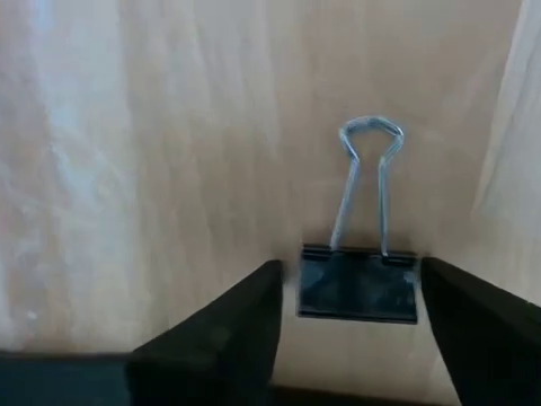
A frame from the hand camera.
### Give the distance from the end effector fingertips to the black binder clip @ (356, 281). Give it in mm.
10 mm, roughly.

